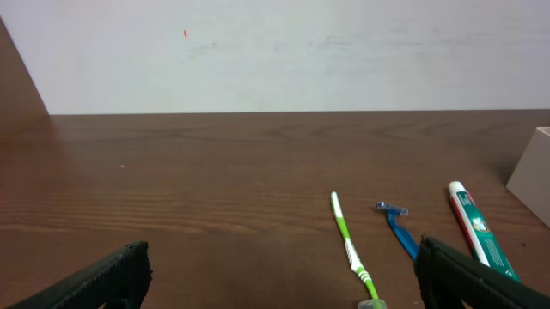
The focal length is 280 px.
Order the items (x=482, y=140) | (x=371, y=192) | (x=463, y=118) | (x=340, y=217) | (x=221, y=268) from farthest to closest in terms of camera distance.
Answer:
(x=463, y=118)
(x=482, y=140)
(x=371, y=192)
(x=340, y=217)
(x=221, y=268)

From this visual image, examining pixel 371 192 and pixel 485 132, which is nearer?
pixel 371 192

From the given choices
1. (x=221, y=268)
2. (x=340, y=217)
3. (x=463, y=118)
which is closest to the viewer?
(x=221, y=268)

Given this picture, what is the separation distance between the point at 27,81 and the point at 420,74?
0.82m

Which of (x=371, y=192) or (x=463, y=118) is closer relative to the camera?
(x=371, y=192)

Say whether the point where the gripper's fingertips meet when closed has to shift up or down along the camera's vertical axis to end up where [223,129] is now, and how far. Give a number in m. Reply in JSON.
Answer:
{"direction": "up", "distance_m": 0.086}

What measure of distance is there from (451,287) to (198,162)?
41.8 centimetres

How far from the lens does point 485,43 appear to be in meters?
0.53

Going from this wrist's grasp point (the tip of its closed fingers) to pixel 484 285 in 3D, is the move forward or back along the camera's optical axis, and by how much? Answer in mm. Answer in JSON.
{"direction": "back", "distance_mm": 31}

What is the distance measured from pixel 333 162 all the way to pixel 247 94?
259 mm

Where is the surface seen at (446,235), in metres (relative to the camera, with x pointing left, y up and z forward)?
(-0.189, -0.090, 0.309)

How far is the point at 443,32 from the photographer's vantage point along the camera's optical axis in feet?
1.71

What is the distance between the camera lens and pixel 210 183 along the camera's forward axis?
15.94 inches

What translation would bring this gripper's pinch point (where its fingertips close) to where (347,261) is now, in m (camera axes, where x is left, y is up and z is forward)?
(-0.073, -0.075, 0.189)

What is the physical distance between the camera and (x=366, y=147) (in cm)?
47.9

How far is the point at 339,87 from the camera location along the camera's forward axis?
0.58 m

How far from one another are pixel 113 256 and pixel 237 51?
0.53 meters

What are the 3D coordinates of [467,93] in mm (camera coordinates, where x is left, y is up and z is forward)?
(-402, 131, 585)

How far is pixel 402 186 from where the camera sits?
1.267ft

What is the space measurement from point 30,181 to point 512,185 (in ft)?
2.26

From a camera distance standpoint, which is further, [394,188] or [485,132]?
[485,132]

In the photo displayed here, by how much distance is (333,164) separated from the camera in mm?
437

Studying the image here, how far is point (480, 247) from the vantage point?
0.28 m

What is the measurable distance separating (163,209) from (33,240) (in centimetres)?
14.5

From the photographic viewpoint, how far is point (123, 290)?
0.08 metres

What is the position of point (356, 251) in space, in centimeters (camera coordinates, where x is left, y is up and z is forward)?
(-8.4, -10.2, 29.5)

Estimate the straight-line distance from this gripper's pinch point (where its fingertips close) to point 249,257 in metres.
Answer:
0.21
